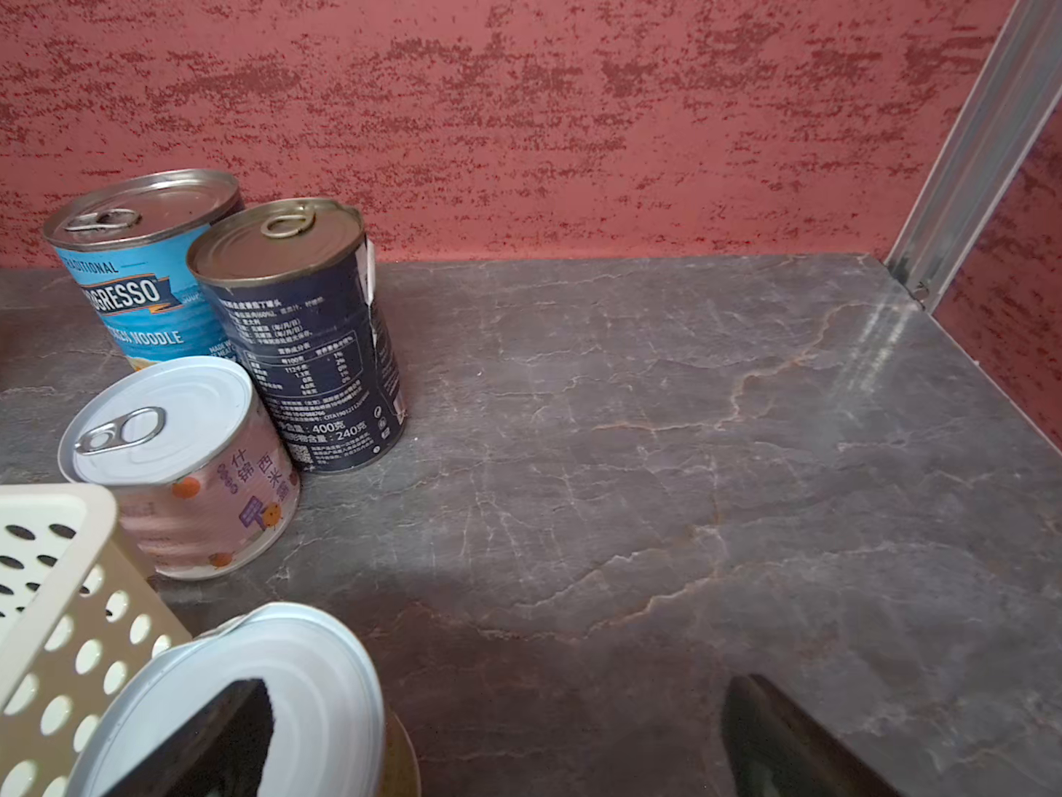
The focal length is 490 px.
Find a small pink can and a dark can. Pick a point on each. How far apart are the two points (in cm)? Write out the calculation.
Small pink can: at (174, 438), depth ≈ 19.8 cm
Dark can: at (281, 265), depth ≈ 19.5 cm
Difference across the image ≈ 7.8 cm
Depth difference = 19.8 − 19.5 = 0.3 cm
Distance = √(difference across the image² + depth difference²) = √(7.8² + 0.3²) = 7.8 cm
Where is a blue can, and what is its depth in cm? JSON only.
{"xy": [121, 234], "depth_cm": 21.8}
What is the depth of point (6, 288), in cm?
43.3
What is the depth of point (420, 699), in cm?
18.3
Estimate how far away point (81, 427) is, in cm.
20.8
